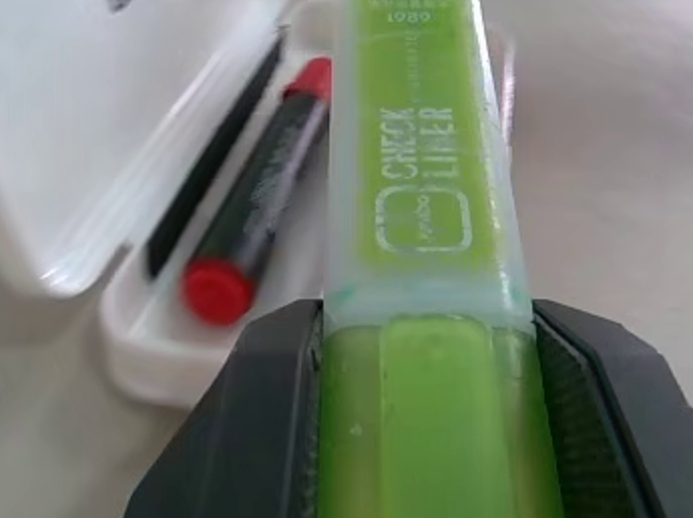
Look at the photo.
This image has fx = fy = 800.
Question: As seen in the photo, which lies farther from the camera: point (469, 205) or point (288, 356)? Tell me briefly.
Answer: Point (469, 205) is the farther one.

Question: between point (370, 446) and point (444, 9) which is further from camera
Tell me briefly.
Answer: Point (444, 9) is deeper.

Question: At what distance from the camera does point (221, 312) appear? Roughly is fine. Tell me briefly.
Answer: It's roughly 190 mm from the lens.

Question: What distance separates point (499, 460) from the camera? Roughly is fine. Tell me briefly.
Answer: Close to 75 mm.

